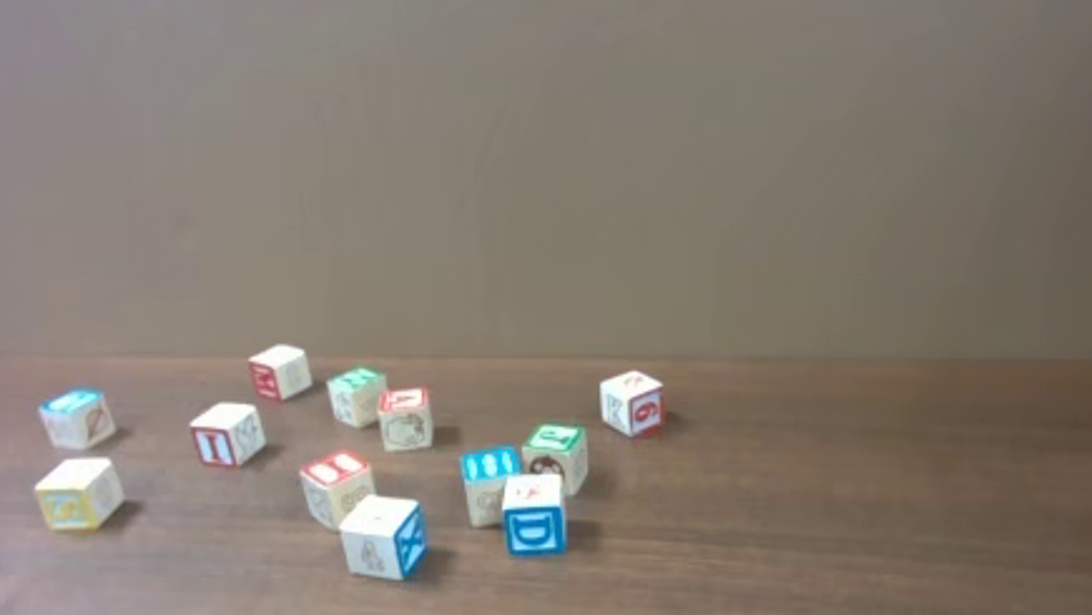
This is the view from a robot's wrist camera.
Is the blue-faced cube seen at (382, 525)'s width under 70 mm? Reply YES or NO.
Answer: YES.
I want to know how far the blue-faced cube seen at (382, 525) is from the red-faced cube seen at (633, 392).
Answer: About 182 mm.
